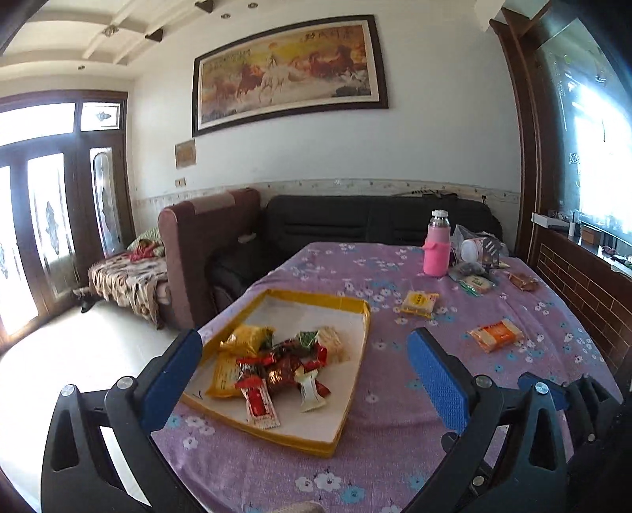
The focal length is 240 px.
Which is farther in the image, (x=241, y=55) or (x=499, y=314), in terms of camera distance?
(x=241, y=55)

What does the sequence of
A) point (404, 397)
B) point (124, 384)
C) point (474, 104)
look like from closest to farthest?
point (124, 384) < point (404, 397) < point (474, 104)

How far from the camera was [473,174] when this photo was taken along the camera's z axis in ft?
5.05

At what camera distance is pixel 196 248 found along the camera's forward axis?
4.770 ft

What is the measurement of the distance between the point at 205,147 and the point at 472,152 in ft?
8.21

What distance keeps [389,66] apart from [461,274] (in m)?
1.87

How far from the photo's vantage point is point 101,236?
2.30 metres

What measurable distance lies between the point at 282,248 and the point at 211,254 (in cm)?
55.2

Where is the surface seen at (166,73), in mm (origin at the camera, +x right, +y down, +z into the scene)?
(-1723, -2314, 1998)

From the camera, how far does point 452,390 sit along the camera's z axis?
0.06 metres

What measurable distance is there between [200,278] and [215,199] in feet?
1.84

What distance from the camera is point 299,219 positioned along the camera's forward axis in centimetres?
186.6

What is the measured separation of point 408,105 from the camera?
1537 millimetres

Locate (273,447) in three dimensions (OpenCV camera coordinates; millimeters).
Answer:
(-35, 212, 213)

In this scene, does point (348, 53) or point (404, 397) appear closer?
point (404, 397)

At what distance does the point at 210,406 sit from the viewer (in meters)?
0.27

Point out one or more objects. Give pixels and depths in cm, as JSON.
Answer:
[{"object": "yellow packet", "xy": [419, 302], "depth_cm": 48.6}, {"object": "purple flowered tablecloth", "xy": [395, 454], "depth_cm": 19.6}, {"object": "pink bottle", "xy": [437, 251], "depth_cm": 61.1}, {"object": "brown armchair", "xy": [205, 253], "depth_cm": 153.7}, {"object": "orange packet", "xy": [496, 336], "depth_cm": 33.5}, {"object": "dark sofa", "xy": [375, 225], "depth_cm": 167.2}]

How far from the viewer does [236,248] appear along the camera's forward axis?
67.72 inches
